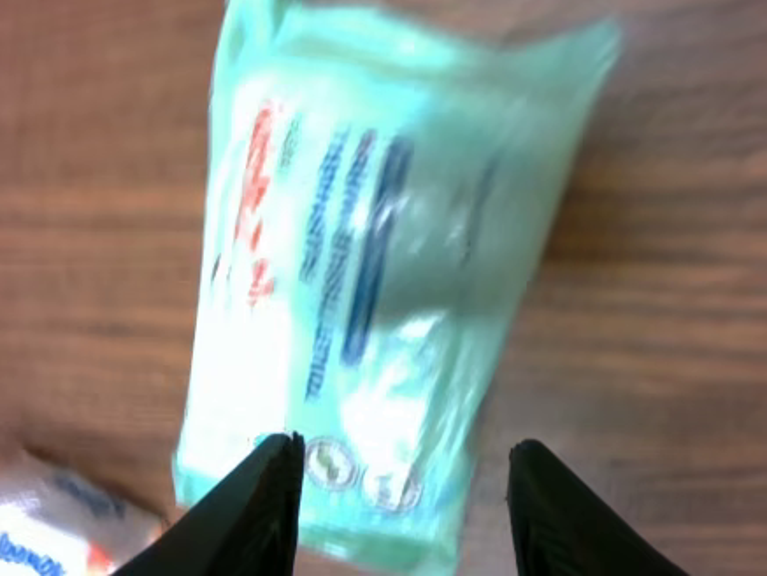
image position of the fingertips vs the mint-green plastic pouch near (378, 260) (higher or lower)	Lower.
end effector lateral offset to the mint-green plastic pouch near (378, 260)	Left by 6 millimetres.
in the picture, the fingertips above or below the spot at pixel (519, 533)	Above.
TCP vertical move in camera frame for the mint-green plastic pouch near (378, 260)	Up.
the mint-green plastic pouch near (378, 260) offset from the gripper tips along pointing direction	30 millimetres.
